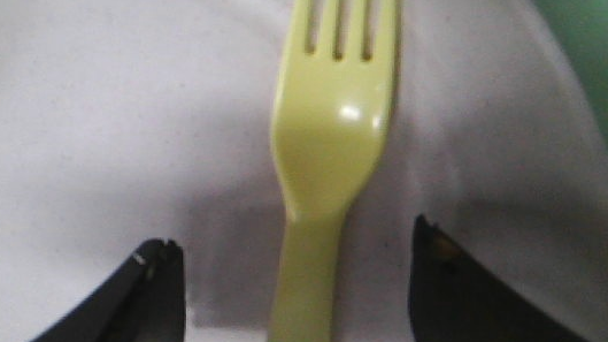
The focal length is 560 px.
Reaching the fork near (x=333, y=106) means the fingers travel one centimetre right, three centimetres up and two centimetres forward.
